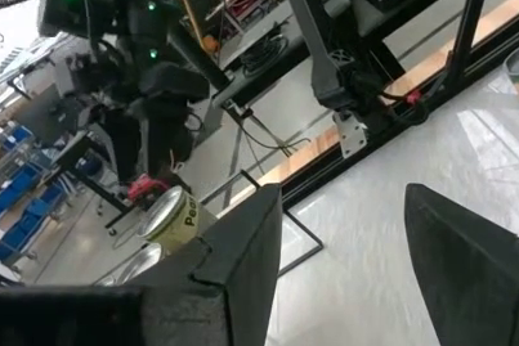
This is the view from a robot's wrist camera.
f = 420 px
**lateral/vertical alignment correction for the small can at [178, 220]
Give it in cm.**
13.7 centimetres to the left; 17.0 centimetres down.

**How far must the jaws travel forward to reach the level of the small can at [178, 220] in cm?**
25.9 centimetres.

